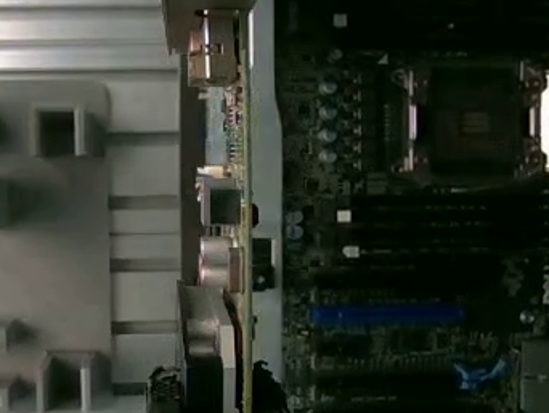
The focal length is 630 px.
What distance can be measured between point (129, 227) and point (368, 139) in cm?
15.7

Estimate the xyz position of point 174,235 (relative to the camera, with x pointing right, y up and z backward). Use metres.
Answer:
(-0.064, -0.018, -0.397)

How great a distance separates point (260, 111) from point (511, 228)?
23.3cm

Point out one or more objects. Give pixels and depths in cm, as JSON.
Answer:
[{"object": "gpu", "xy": [217, 298], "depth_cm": 15.1}, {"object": "motherboard", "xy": [475, 220], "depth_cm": 40.8}]

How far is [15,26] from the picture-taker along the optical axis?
377 mm

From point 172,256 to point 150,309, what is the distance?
3.7cm

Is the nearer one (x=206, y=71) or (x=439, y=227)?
(x=206, y=71)

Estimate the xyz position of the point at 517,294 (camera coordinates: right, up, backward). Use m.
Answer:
(0.150, -0.055, -0.417)

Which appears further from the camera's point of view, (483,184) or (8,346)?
(483,184)

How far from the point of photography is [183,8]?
0.14 meters

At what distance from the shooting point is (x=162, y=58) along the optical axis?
0.39 meters

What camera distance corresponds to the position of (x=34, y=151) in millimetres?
339

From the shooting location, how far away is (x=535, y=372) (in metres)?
0.41

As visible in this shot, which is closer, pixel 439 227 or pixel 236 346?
pixel 236 346

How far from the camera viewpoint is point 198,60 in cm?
13.7

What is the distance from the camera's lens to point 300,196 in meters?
0.39

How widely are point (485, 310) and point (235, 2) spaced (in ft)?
1.08

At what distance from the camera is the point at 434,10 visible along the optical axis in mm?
401
